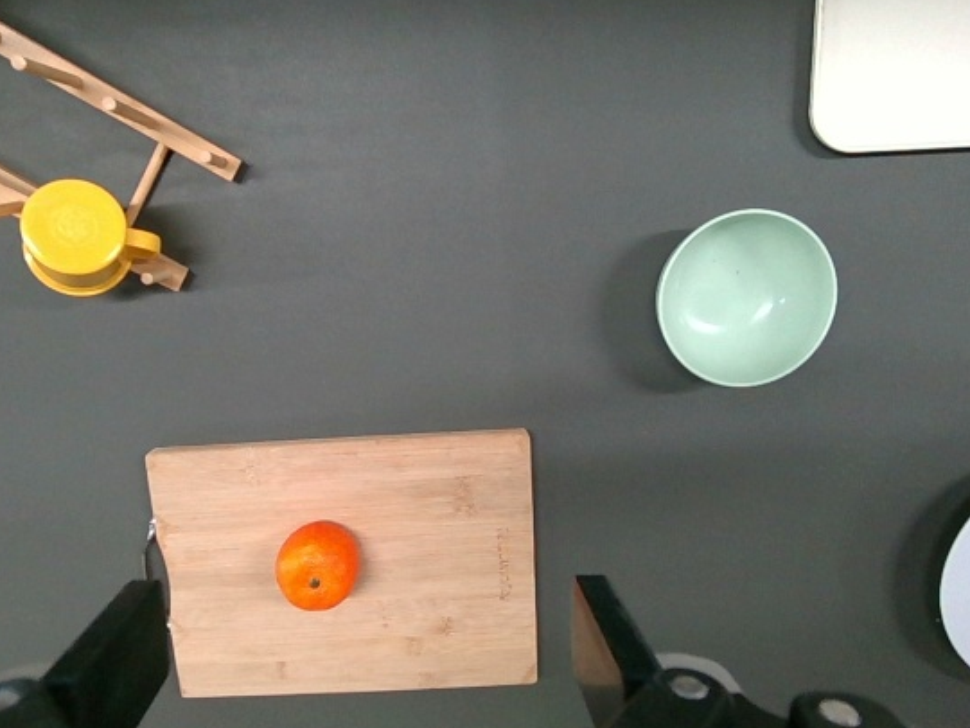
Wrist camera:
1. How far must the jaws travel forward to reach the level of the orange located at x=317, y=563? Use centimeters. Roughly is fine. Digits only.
38
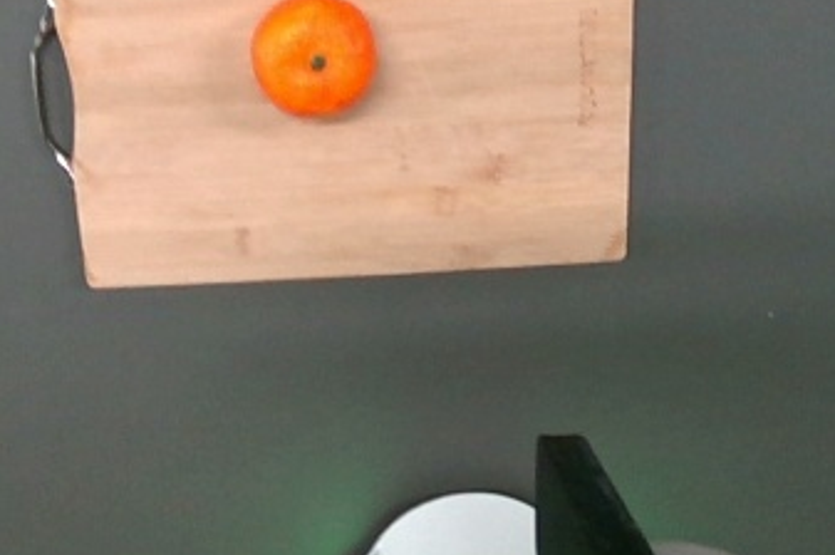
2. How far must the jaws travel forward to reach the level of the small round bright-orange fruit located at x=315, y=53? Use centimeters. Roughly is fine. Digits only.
34
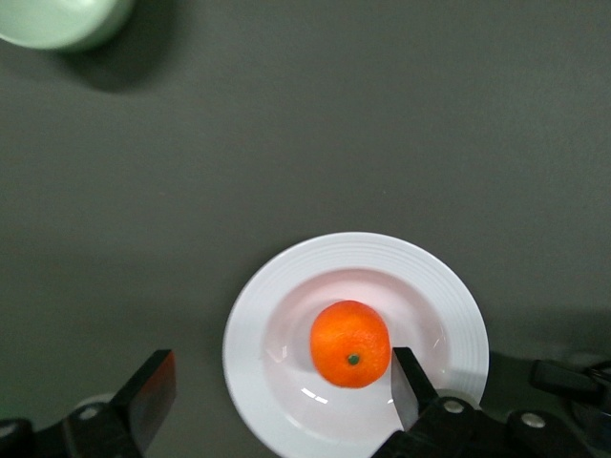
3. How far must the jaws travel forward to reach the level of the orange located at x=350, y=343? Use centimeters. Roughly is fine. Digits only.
11
